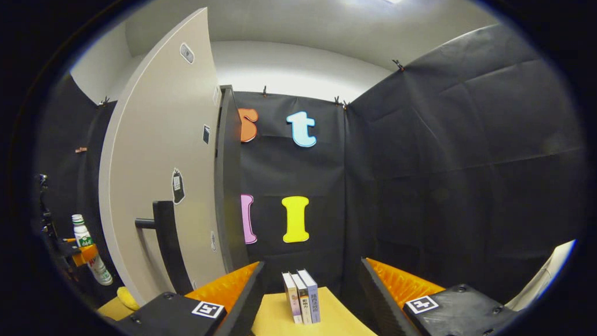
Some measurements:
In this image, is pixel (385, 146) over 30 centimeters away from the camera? yes
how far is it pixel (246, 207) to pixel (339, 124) about 55.5 centimeters
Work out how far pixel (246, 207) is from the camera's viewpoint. about 58.2 centimeters
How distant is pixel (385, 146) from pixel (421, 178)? about 17.9 centimeters
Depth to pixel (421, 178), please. about 38.0 centimeters
